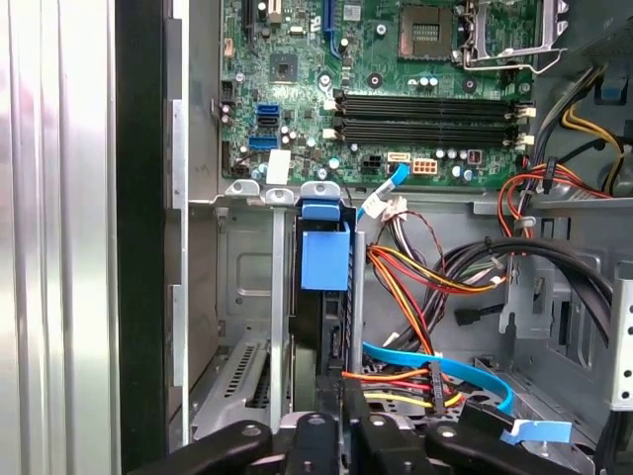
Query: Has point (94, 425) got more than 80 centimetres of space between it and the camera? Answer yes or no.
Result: no
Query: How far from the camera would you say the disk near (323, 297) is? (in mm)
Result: About 180 millimetres.
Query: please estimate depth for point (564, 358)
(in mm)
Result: Roughly 263 millimetres from the viewpoint.
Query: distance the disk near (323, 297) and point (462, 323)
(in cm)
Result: About 20.3 centimetres, straight-line.
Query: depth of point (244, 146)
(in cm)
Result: Roughly 30.4 centimetres from the viewpoint.
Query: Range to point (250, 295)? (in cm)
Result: 33.2 centimetres.
